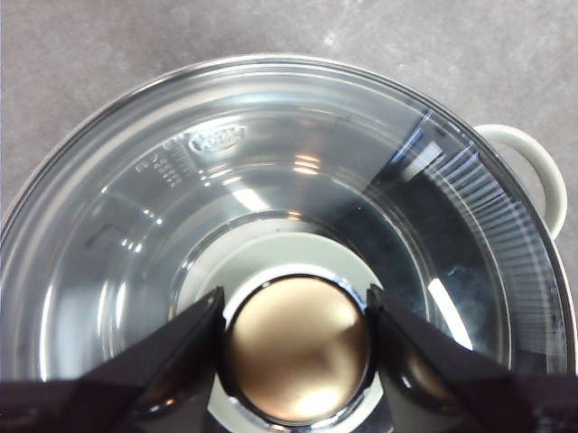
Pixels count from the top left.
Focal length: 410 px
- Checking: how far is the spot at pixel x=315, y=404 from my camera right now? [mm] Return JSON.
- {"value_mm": 102}
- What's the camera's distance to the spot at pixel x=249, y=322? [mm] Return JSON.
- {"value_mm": 105}
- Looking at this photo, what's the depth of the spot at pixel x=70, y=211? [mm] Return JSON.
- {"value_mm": 175}
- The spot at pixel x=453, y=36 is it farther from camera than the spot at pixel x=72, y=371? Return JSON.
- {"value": true}
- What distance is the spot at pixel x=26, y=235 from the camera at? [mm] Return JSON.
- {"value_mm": 167}
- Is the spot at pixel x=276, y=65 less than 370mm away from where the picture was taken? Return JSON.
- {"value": true}
